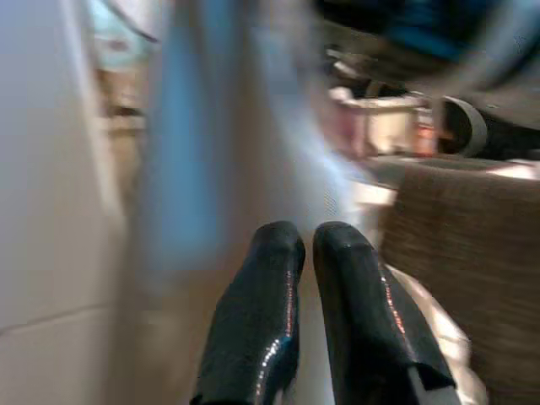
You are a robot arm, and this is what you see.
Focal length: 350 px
Tell me the distance from the viewpoint to the point at (x=282, y=217).
Answer: 108 mm
Tell me if the point at (x=453, y=78) is beyond 61 mm from the camera. True or false?
Answer: true
What's the distance to the point at (x=326, y=219) from the camera position?
Answer: 104 mm
I want to know how far the point at (x=245, y=278) is from the point at (x=453, y=78).
Answer: 118 mm
please estimate depth for the point at (x=380, y=308)
Answer: 61 mm
Quick one: depth of the point at (x=245, y=278)?
Answer: 69 mm
From the point at (x=246, y=289), how far is the point at (x=282, y=217)?
Answer: 45 mm
what is distance between the point at (x=380, y=308) and the point at (x=274, y=230)
Answer: 34 mm
